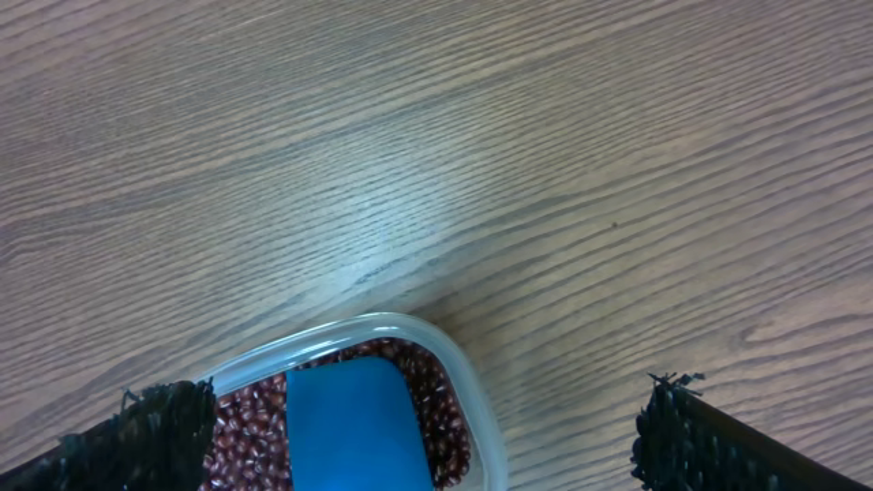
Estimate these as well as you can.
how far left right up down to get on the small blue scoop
Left: 30 millimeters / down: 60 millimeters
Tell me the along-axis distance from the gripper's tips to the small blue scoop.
Approx. 51 millimeters
